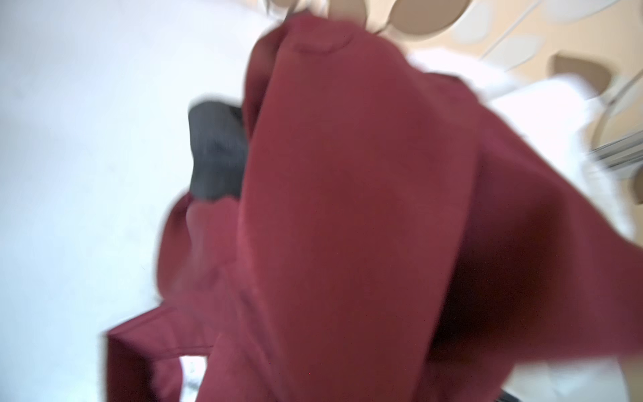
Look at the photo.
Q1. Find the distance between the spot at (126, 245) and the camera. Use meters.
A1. About 0.226 meters

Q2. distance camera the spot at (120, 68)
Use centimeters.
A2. About 28.9 centimeters

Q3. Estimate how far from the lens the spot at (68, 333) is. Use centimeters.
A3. About 19.5 centimeters

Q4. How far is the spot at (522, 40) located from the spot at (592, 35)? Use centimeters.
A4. About 7.7 centimeters

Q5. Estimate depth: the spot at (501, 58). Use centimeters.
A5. About 35.3 centimeters

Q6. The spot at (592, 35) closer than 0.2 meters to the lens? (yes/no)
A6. No

